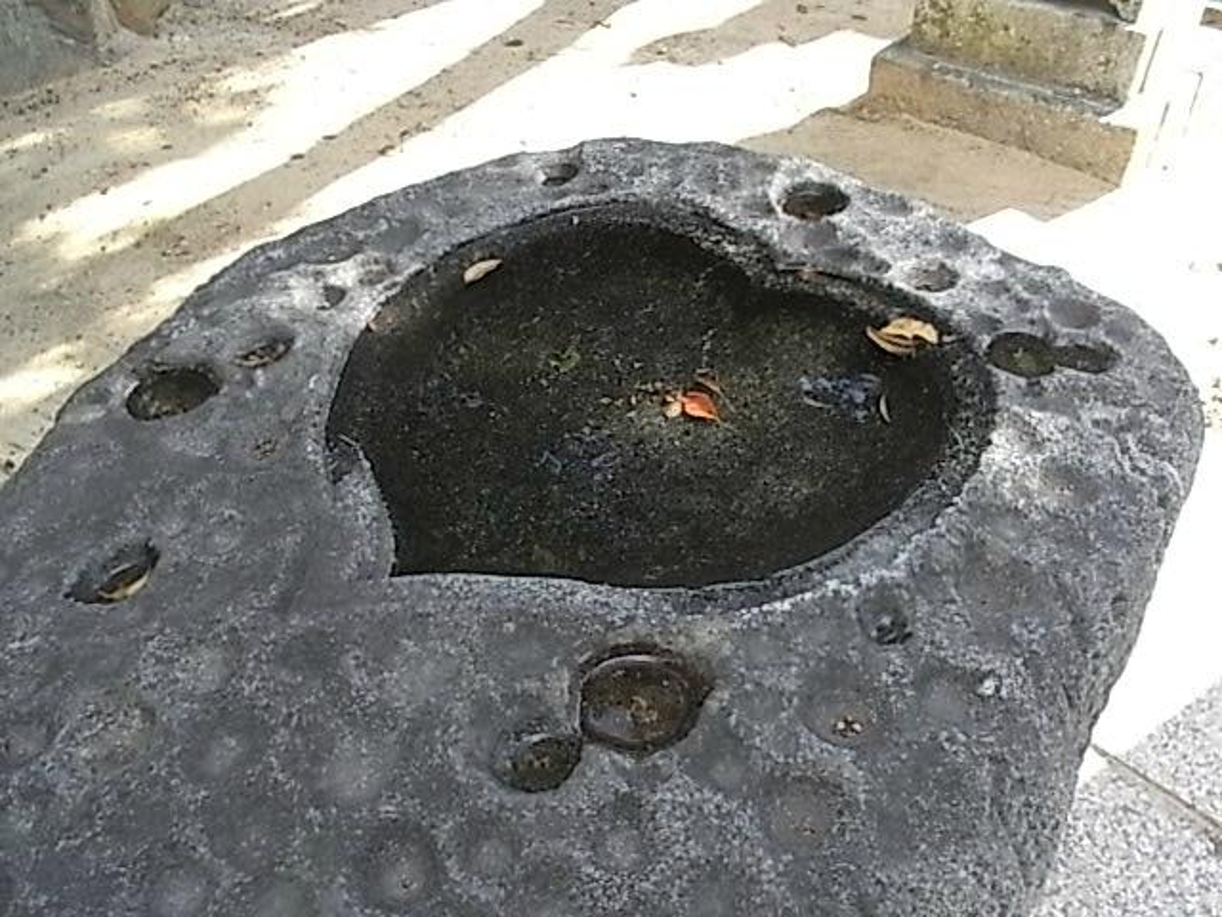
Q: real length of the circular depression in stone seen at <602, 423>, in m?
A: ~0.504 m
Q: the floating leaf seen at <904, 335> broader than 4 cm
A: nope
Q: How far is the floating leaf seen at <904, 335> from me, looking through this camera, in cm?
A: ~169.2 cm
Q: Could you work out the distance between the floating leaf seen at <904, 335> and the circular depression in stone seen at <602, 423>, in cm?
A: ~26.9 cm
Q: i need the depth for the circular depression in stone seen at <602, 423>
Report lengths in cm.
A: ~182.7 cm
